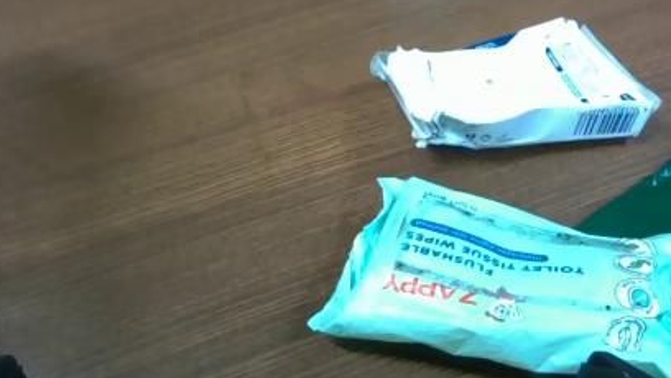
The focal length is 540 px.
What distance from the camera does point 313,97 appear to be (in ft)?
1.017

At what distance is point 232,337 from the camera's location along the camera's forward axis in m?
0.213

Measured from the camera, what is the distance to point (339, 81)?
318 millimetres

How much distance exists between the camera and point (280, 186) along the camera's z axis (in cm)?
26.6

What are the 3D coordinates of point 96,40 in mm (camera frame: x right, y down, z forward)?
(-169, -105, 369)

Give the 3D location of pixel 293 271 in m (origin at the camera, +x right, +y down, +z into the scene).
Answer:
(-0.018, 0.036, 0.232)

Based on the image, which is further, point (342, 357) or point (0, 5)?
point (0, 5)

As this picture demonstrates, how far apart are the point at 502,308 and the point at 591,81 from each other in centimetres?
15.5

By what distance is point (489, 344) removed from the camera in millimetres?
178

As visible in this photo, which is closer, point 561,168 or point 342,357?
point 342,357

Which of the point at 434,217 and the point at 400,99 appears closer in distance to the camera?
the point at 434,217

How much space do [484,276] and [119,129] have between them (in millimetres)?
222

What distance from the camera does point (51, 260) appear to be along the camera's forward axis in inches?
9.62

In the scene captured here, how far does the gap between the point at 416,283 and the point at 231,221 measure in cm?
10.4

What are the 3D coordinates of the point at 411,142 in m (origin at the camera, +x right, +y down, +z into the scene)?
(0.039, -0.024, 0.279)

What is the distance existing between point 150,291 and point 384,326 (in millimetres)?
107

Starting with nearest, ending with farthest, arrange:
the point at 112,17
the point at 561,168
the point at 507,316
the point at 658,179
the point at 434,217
the point at 507,316 < the point at 434,217 < the point at 658,179 < the point at 561,168 < the point at 112,17

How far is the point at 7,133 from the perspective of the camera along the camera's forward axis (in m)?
0.309

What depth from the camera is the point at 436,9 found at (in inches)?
14.24

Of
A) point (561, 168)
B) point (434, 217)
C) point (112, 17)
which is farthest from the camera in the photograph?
point (112, 17)

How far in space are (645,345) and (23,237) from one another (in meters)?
0.264

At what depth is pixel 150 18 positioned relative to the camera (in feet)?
1.252

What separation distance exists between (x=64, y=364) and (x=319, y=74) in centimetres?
20.7
